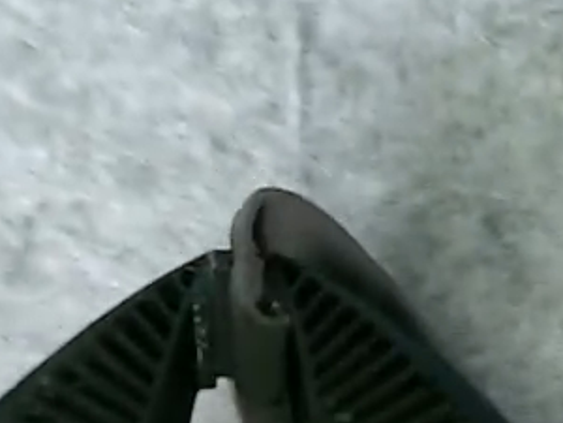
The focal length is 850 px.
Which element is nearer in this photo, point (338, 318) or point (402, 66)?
point (338, 318)

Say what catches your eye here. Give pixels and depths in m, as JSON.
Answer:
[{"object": "olive shirt", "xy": [274, 412], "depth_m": 0.120}]

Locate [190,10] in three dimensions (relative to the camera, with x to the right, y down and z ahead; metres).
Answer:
(-0.017, -0.037, 0.155)

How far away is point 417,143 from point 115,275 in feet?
0.23

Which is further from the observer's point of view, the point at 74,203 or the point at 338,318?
the point at 74,203

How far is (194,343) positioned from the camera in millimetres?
117

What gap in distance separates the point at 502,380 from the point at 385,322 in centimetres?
9.9

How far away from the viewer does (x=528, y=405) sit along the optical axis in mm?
199

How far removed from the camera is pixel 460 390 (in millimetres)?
98

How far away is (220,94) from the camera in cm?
16.4

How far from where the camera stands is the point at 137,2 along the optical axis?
155 mm

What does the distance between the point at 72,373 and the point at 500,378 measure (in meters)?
0.12

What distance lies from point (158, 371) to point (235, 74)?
0.07 metres

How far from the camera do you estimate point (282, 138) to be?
0.17 metres

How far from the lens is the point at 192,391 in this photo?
0.381ft

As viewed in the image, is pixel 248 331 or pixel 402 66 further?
pixel 402 66

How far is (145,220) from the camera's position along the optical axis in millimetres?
178

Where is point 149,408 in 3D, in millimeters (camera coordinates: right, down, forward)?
(-15, 22, 97)
